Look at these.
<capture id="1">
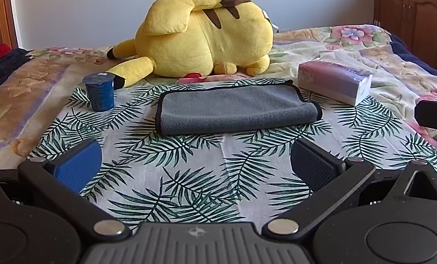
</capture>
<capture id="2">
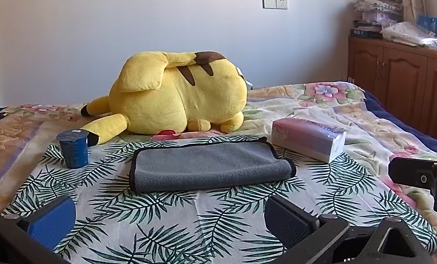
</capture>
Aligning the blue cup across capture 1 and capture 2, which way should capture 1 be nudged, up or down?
down

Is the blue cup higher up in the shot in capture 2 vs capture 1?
no

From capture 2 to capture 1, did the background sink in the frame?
no

